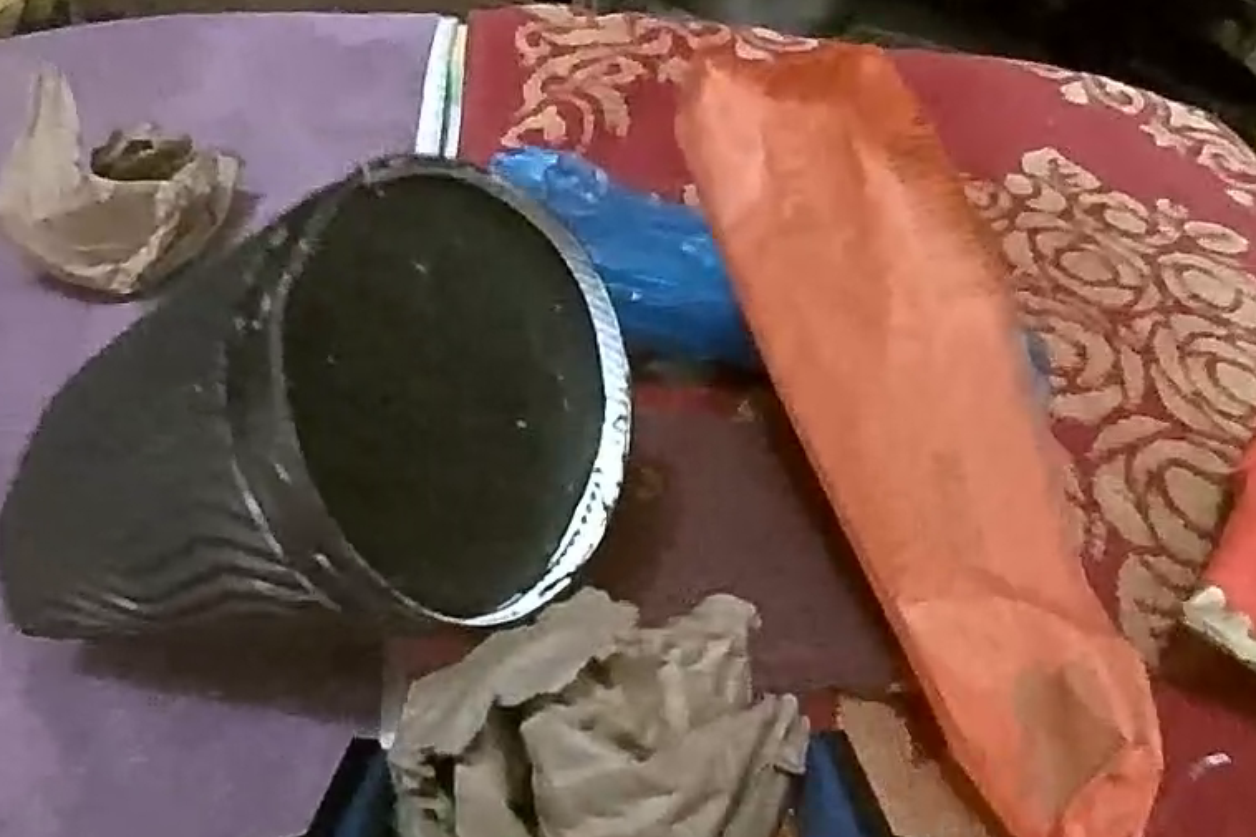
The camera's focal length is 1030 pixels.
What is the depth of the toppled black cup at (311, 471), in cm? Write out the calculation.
Actual size ≈ 4.8 cm
Opposite edges: (306, 194), (315, 622)
Size in pixels = √((315 − 306)² + (622 − 194)²) = 428 px
Distance = focal length × actual size / size in pixels = 1030 × 4.8 / 428 = 11.6 cm
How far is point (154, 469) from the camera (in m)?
0.112
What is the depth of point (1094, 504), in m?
0.200
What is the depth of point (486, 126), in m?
0.279
